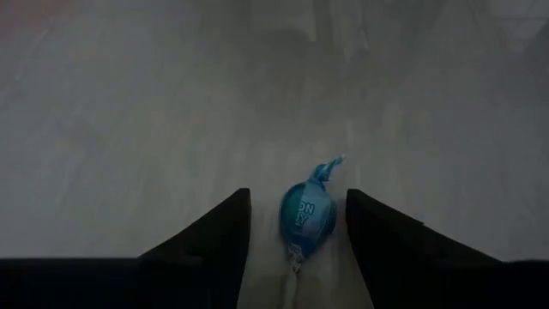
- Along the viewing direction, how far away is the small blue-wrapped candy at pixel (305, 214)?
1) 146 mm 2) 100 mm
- 2
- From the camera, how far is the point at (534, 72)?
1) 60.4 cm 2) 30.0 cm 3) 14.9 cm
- 3
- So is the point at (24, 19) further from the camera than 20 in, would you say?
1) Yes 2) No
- 2
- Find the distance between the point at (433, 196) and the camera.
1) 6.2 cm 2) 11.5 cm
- 2
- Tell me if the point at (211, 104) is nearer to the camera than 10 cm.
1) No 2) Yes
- 1
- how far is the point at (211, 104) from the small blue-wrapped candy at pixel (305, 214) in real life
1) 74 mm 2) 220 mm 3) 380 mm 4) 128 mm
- 1
